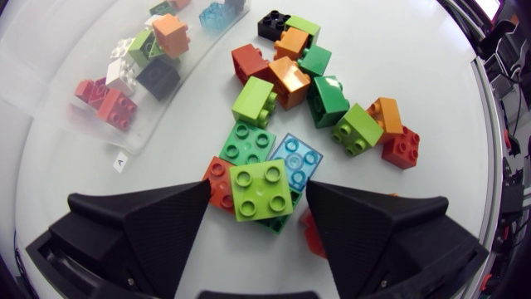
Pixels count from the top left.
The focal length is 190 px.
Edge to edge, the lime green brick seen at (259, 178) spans 30 millimetres.
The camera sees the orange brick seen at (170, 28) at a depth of 112 millimetres.
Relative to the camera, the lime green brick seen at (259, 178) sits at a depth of 101 millimetres.
